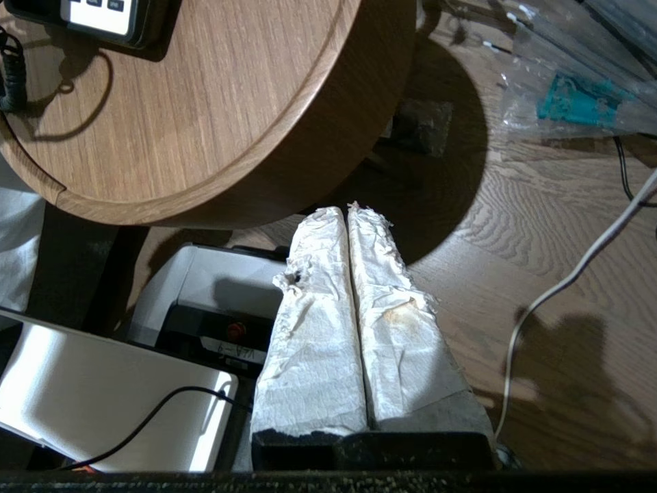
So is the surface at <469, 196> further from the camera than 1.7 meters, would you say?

No.

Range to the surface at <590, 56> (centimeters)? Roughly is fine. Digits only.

57

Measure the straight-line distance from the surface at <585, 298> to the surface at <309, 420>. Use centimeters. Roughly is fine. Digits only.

81

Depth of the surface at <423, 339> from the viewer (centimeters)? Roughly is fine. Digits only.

8

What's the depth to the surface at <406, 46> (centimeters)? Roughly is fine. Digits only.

38

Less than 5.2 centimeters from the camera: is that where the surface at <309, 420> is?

No.

